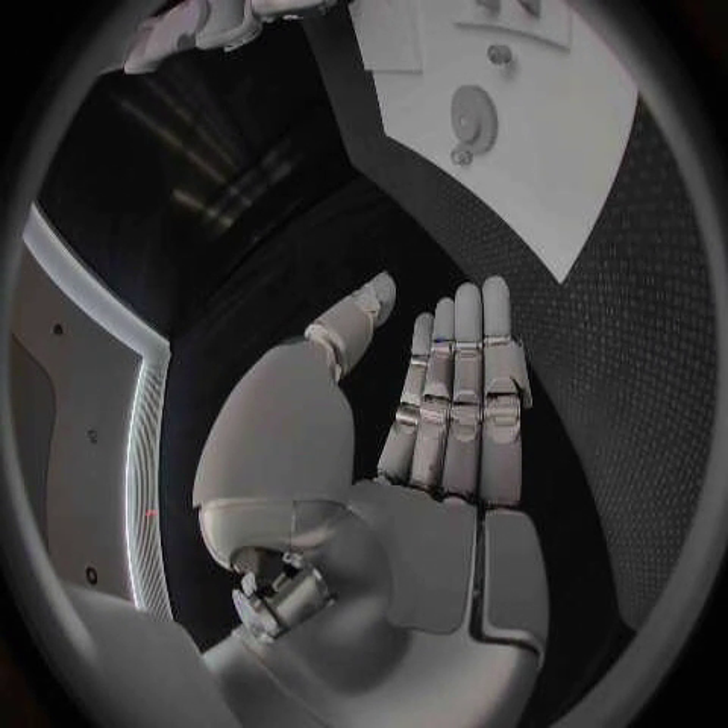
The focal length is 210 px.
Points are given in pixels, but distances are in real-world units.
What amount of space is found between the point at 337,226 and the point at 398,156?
1.028m

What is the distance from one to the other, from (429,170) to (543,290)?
0.233 metres

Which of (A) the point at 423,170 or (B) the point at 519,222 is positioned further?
(A) the point at 423,170

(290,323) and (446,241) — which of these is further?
(290,323)

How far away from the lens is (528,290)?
8.01 inches

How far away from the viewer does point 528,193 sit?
137 millimetres

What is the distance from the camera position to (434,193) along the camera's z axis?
0.985 feet

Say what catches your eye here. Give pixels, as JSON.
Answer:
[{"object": "round disc", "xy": [473, 114]}]

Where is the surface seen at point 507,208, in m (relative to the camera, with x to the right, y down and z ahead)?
(0.158, -0.142, 0.175)

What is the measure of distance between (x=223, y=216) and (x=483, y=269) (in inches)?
65.03

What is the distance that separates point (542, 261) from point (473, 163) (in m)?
0.124

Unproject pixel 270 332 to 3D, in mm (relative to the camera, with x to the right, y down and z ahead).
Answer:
(-489, -133, 978)

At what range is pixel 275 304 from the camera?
1.060 m

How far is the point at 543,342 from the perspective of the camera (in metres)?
0.208

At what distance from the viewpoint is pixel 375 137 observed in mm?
360

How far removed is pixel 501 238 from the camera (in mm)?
210

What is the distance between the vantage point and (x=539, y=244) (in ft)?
0.511

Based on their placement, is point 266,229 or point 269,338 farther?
point 266,229
